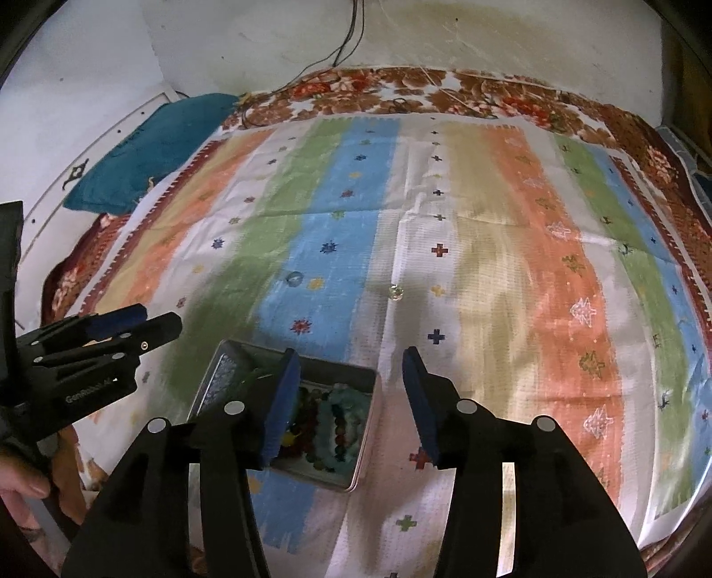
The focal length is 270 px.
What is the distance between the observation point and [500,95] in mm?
554

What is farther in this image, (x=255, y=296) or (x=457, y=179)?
(x=457, y=179)

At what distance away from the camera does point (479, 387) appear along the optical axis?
0.704ft

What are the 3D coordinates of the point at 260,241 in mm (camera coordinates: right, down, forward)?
(-137, -71, 378)

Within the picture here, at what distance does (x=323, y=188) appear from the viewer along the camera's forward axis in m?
0.428

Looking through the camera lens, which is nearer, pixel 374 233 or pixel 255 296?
pixel 255 296

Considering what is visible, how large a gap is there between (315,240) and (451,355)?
0.227 meters

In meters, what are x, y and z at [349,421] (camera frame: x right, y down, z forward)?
(-0.004, 0.113, 0.218)

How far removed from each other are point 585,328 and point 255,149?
0.726 metres

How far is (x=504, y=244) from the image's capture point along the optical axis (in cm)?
30.2

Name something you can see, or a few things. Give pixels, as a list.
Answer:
- metal tin [366,427]
- light blue bead bracelet [334,418]

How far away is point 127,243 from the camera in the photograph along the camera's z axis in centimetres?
46.4

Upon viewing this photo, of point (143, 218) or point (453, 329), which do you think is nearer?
point (453, 329)

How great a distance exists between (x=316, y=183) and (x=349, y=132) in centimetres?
20.8

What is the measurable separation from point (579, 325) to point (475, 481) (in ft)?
0.944

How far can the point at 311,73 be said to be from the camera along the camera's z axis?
0.730 metres

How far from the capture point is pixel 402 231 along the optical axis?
338 mm

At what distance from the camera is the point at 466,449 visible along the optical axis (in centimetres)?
6.0
